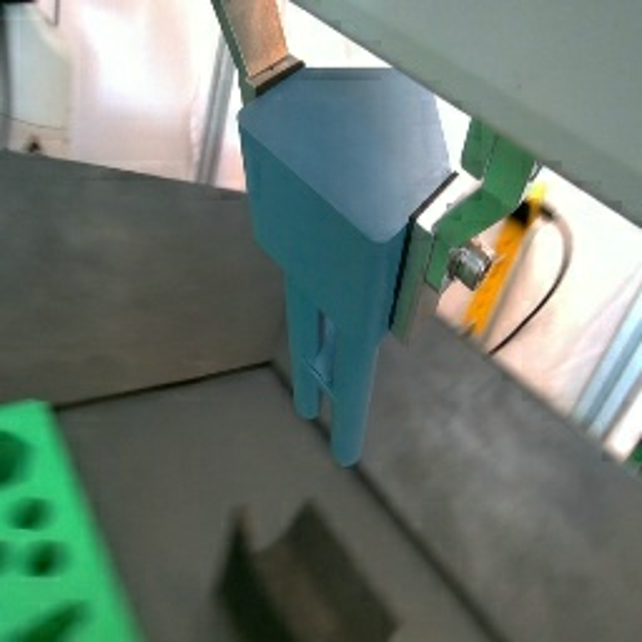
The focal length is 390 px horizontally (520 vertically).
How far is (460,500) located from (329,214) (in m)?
0.380

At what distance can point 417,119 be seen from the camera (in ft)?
0.626

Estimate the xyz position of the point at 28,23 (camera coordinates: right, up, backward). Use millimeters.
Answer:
(-363, 287, -497)

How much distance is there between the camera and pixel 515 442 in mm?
470

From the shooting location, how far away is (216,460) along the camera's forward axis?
44.0 centimetres

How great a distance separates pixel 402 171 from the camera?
0.180 metres

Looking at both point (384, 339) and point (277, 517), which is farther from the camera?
point (384, 339)

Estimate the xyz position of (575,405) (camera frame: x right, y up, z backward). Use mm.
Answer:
(345, -81, -512)

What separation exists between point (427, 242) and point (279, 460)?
1.173 feet

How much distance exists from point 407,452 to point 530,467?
0.141 m

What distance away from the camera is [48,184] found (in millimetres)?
423

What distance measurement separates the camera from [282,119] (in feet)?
0.604

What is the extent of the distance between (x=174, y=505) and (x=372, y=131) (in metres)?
0.322

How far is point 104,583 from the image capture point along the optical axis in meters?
0.258

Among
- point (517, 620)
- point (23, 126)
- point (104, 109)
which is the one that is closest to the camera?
point (517, 620)

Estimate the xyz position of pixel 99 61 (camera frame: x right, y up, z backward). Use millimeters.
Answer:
(-464, 426, -842)

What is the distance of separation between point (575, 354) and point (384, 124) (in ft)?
1.580

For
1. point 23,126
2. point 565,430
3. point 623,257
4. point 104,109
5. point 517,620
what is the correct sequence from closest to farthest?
point 517,620 < point 565,430 < point 623,257 < point 23,126 < point 104,109

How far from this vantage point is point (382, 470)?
1.624ft

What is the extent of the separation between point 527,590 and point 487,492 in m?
0.081

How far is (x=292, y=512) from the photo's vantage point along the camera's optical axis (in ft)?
1.397

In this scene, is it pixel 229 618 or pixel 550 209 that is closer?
pixel 229 618
